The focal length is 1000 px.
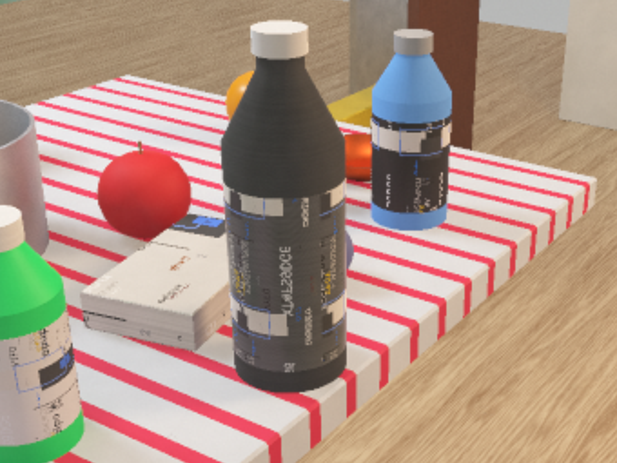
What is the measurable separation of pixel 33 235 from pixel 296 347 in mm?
267

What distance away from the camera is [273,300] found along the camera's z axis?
1.839 feet

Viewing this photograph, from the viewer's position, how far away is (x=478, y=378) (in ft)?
7.44

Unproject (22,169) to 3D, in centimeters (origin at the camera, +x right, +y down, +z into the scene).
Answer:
(-20.0, -4.3, 72.2)

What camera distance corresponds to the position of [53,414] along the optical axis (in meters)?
0.53

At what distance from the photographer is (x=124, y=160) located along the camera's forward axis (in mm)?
763

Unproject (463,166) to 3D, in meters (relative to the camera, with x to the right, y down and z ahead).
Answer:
(0.144, -0.061, 0.920)

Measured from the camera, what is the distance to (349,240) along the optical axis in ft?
2.30

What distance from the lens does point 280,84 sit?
528 millimetres

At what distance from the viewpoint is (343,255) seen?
575mm

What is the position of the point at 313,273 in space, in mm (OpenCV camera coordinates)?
(3, 23, 556)

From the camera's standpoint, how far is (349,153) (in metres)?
0.93

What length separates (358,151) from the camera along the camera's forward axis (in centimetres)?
93.3

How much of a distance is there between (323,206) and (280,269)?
0.04 meters
